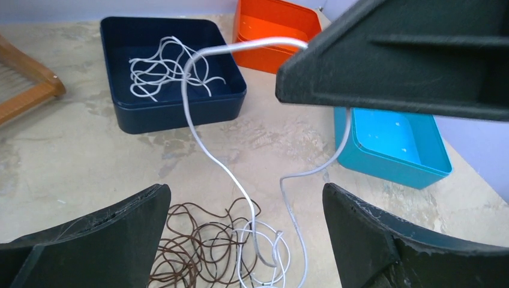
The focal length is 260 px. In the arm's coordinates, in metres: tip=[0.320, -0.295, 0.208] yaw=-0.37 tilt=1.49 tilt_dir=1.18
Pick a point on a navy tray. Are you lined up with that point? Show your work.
Navy tray: at (131, 34)
Spot straight below the gripper: (244, 190)
Gap right in the picture: about -0.169 m
Gap up in the picture: about 0.333 m
Picture right, in the arm's axes = (cos(yaw), sin(yaw)) = (cos(-0.37), sin(-0.37)) = (0.932, -0.362)
Picture up, in the arm's axes = (-sin(yaw), cos(yaw)) = (0.362, 0.932)
Move = gap right * picture right + gap up * picture up = -0.169 * (0.932, -0.362) + 0.333 * (0.362, 0.932) = (-0.037, 0.372) m
New position = tip + move = (0.320, -0.295) + (-0.037, 0.372) = (0.283, 0.077) m
Length of the move = sqrt((-0.037)^2 + 0.372^2) = 0.374 m
Lined up (within 0.02 m)? 0.374 >= 0.02, so no
